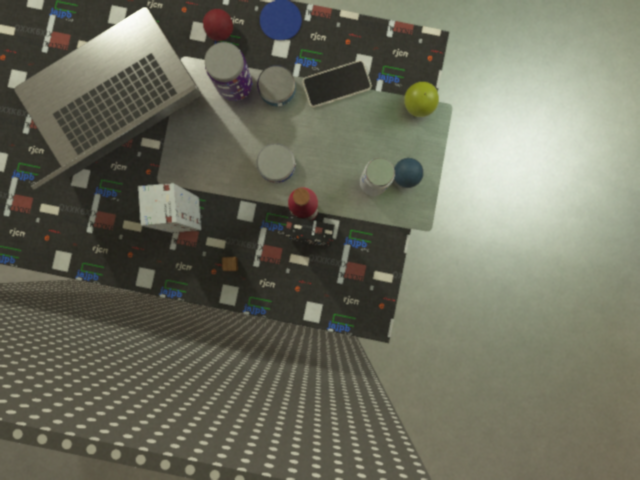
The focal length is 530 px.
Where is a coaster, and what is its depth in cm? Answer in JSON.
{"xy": [280, 20], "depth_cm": 121.9}
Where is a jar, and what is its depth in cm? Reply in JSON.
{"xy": [377, 176], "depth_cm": 106.8}
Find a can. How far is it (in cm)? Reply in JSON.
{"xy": [276, 85], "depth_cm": 118.0}
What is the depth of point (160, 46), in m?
1.21
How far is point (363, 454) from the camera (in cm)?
72.6
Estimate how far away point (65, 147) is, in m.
1.20
